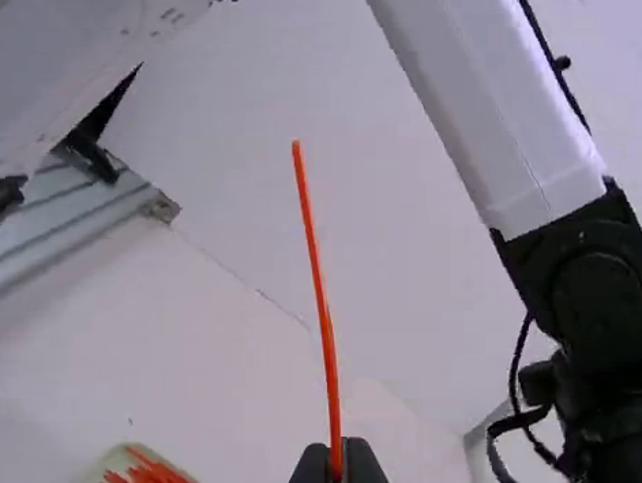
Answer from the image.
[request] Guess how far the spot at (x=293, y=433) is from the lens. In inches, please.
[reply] 25.1 inches
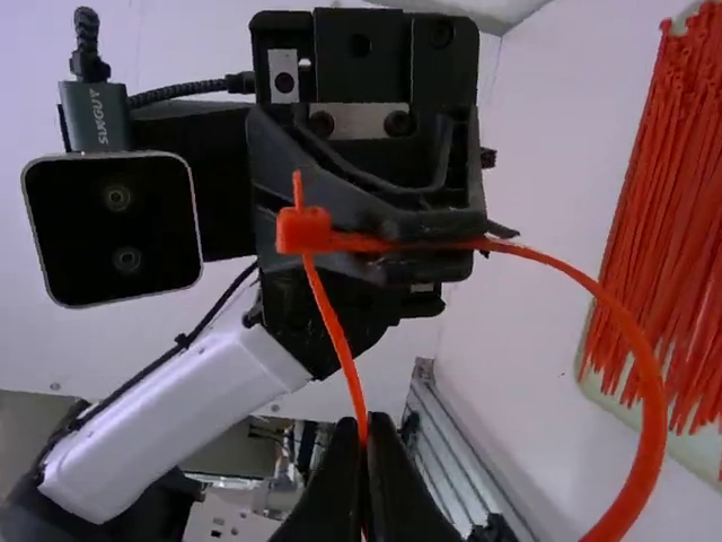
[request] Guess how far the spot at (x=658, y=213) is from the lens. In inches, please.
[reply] 15.4 inches
